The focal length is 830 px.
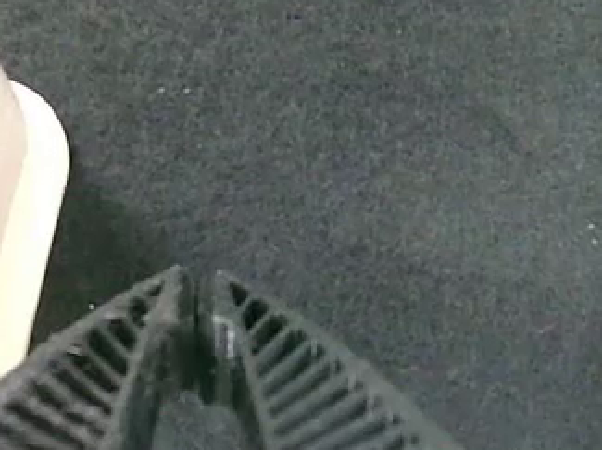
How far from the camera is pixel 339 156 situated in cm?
17.0

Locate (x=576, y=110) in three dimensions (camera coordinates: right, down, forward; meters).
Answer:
(0.059, -0.024, 0.178)

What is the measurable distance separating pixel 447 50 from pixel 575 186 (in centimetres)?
3.9

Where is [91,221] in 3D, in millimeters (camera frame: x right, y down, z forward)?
(-41, -1, 162)

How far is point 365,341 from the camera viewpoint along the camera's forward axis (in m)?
0.162

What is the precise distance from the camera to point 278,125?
0.170m

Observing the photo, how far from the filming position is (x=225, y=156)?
16.7 cm

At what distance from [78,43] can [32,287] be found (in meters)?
0.052

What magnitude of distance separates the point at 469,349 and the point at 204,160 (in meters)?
0.064

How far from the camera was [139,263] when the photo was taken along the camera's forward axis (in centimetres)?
16.0

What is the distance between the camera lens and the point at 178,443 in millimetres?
154

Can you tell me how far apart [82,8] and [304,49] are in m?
0.047

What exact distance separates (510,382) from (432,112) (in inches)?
2.21

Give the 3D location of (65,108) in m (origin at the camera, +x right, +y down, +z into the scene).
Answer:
(-0.047, -0.023, 0.165)

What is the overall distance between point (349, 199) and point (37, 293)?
0.063 m

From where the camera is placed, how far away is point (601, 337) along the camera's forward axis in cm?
16.8

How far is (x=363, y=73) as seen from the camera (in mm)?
175

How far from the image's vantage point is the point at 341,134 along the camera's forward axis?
0.171 metres
